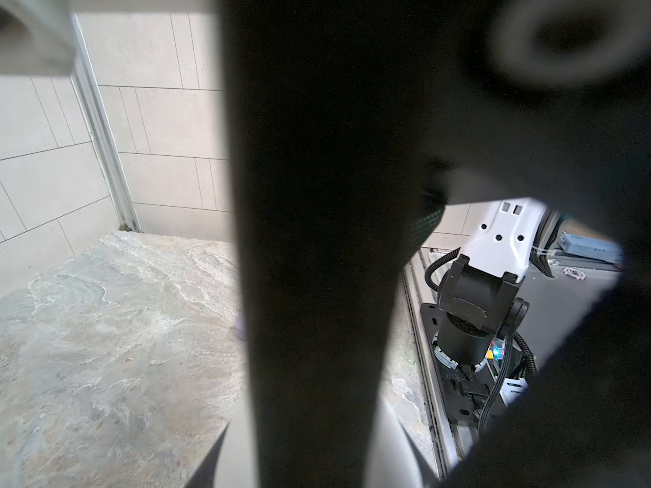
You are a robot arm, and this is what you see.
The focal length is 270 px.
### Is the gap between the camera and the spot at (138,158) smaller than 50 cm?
no

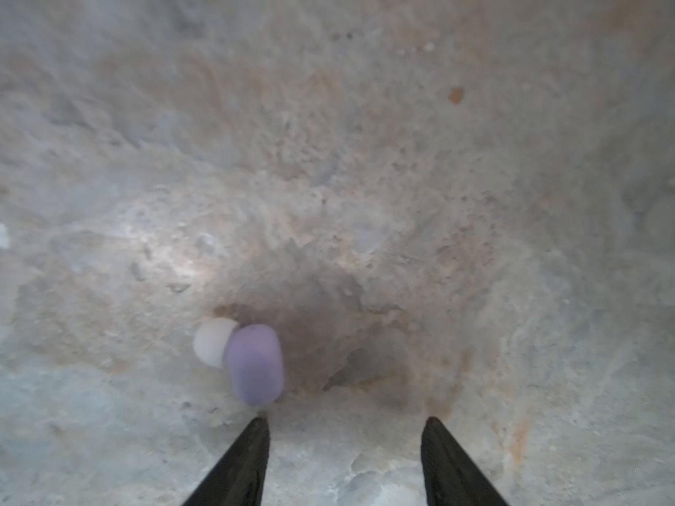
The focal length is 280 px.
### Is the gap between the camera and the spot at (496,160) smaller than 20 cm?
yes

